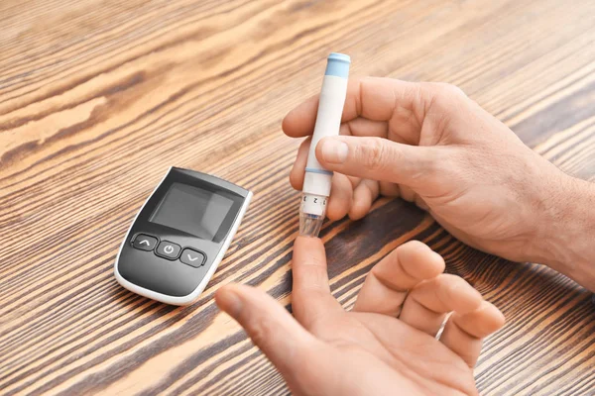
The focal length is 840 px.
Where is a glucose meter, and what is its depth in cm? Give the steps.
Pixel: (180, 236)
Edges: (137, 293), (223, 180)
Apparent span = √((223 - 137)² + (293 - 180)²) = 142 px
Real span ≈ 8.1 cm
Depth = focal length × real span / apparent span = 840 × 8.1 / 142 = 47.9 cm
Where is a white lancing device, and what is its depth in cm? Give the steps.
Pixel: (324, 130)
Edges: (306, 233), (340, 54)
Apparent span = √((340 - 306)² + (233 - 54)²) = 182 px
Real span ≈ 10.7 cm
Depth = focal length × real span / apparent span = 840 × 10.7 / 182 = 49.4 cm
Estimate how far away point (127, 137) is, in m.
0.533
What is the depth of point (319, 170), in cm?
48.7
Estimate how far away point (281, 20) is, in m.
0.606
